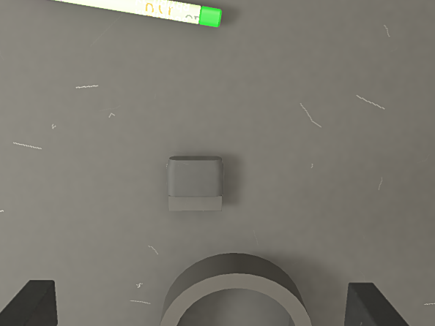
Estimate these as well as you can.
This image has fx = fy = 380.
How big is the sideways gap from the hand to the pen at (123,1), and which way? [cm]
left by 4.2 cm
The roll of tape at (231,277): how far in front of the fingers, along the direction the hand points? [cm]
approximately 7.3 cm
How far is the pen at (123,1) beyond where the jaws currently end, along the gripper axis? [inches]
approximately 3.5 in
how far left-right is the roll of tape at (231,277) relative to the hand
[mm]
right by 16 mm
